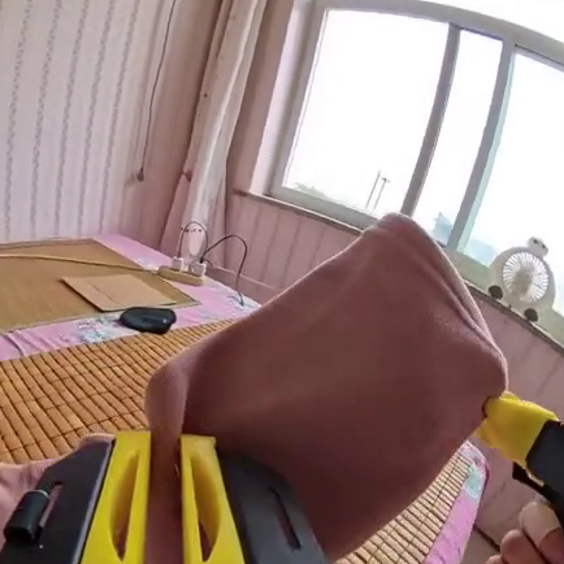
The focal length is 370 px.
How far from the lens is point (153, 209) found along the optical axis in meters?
1.956

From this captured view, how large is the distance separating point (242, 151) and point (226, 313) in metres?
1.111

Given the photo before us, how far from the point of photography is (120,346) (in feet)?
2.517

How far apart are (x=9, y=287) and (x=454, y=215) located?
1.702m

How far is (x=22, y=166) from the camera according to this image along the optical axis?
1339mm

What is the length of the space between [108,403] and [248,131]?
5.495ft

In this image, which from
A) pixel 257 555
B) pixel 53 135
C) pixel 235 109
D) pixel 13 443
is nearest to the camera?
pixel 257 555

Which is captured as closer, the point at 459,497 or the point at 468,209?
the point at 459,497

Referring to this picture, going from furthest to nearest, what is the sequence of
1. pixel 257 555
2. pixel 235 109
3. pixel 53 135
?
1. pixel 235 109
2. pixel 53 135
3. pixel 257 555

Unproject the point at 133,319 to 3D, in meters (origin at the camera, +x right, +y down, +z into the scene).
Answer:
(-0.379, 0.082, 0.902)

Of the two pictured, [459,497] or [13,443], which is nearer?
[13,443]

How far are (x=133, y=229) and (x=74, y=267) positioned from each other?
731 millimetres

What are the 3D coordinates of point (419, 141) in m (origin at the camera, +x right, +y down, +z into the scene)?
(0.632, -0.667, 1.667)

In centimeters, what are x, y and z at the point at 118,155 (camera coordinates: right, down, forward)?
(-72.8, -66.5, 169.9)

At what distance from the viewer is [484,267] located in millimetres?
1507

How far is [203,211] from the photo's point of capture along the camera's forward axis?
1.910 m

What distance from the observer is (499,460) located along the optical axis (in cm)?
129.9

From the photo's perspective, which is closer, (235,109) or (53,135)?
(53,135)

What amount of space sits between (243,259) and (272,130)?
690 mm

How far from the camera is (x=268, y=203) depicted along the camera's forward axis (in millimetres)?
1893

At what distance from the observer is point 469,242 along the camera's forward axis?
1.573 m

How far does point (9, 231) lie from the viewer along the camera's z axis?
1354 mm

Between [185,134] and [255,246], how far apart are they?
720 mm
